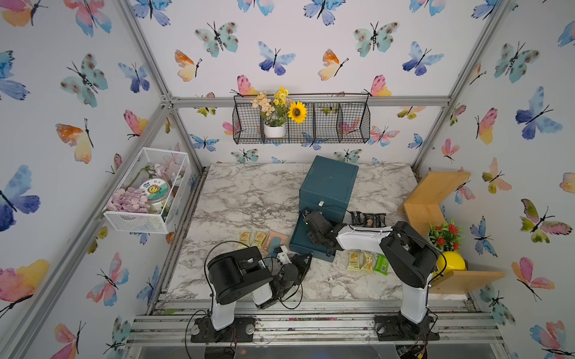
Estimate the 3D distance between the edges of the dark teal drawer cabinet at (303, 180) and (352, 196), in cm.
19.3
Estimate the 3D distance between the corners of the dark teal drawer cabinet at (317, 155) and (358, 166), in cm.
17.3
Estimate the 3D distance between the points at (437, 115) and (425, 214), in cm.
45.7
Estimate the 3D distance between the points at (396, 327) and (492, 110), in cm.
80.2
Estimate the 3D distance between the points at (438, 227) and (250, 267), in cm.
64.8
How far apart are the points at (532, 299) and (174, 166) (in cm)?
117.0
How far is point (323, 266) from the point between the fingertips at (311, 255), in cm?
6.7
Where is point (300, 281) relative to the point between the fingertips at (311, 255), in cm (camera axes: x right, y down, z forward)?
-4.2, 7.4, -6.6
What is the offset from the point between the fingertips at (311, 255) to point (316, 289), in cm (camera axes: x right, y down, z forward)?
1.6, 11.3, -4.6
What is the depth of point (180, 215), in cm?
109.6
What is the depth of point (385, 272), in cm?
87.1
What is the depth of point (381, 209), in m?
1.060
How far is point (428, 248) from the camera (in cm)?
52.5
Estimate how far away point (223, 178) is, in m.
1.187
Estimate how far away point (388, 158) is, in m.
1.214
